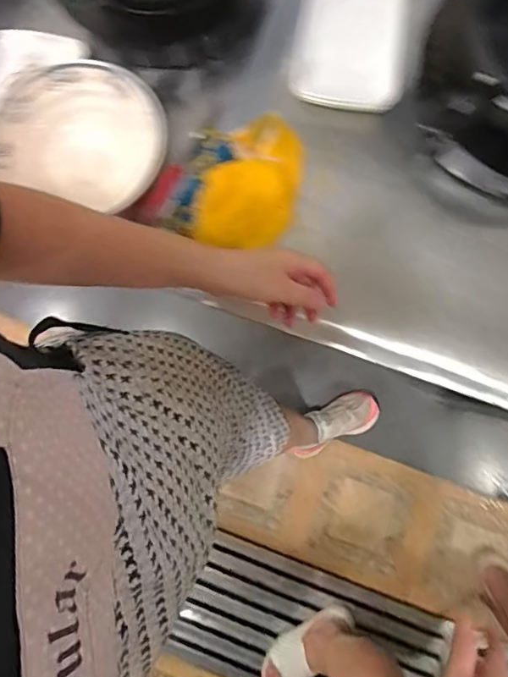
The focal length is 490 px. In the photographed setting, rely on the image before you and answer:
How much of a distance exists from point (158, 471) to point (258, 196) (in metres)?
0.34

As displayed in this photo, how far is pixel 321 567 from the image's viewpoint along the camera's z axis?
136.1 centimetres

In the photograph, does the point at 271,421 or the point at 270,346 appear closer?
the point at 271,421

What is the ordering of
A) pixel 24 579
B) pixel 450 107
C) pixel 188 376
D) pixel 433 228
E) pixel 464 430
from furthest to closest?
pixel 464 430
pixel 433 228
pixel 188 376
pixel 450 107
pixel 24 579

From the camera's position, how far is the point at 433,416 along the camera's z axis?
4.402 ft

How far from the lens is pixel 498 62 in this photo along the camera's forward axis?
0.55m

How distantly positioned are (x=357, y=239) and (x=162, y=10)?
417 millimetres

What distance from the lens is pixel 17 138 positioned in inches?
24.55

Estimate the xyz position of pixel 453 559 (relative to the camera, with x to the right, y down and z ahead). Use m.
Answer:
(0.490, 0.506, 1.329)

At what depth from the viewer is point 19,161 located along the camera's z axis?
0.64 metres

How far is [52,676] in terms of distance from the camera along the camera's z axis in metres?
0.23

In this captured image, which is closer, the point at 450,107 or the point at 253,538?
the point at 450,107

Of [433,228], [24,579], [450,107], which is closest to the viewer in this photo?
[24,579]

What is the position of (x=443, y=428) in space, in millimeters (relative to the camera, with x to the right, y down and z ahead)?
(496, 210, 1341)

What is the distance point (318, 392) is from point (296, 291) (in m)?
0.97

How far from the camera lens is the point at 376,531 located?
135.5cm

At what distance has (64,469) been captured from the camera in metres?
0.24

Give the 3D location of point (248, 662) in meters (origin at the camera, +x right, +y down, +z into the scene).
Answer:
(-0.004, 0.705, 1.336)

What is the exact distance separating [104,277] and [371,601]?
116.4cm

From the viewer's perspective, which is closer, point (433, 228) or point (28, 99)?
point (28, 99)

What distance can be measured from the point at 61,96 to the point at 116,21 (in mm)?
130

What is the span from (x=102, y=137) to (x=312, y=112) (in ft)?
0.93

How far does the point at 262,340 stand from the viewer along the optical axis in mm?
1361
